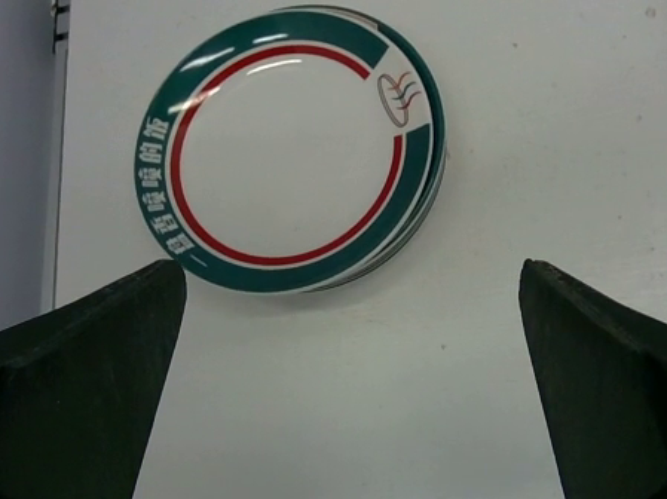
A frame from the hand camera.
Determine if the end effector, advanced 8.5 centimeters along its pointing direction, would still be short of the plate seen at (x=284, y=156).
yes
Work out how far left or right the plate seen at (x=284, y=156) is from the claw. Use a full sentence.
The lateral offset of the plate seen at (x=284, y=156) from the gripper fingertips is 2.2 inches left.
